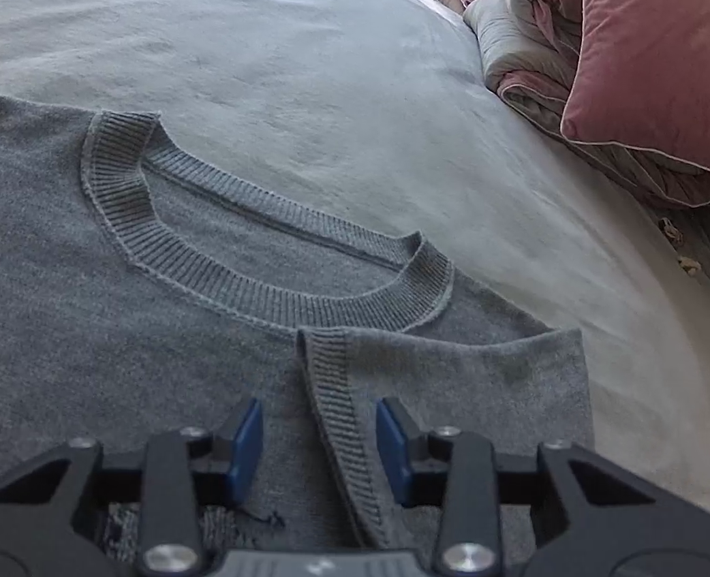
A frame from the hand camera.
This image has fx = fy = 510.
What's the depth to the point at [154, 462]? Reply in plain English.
From where the picture was taken, the point at [154, 462] is about 0.083 metres away.
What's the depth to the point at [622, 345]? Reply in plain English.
From where the picture was taken, the point at [622, 345] is about 0.354 metres away.
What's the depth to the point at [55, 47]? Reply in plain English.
From where the picture was taken, the point at [55, 47] is about 0.247 metres away.
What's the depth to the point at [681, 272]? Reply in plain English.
From where the picture was taken, the point at [681, 272] is about 0.617 metres away.
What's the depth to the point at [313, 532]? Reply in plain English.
From where the picture was taken, the point at [313, 532] is about 0.147 metres away.
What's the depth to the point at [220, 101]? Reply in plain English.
From where the picture was taken, the point at [220, 101] is about 0.298 metres away.
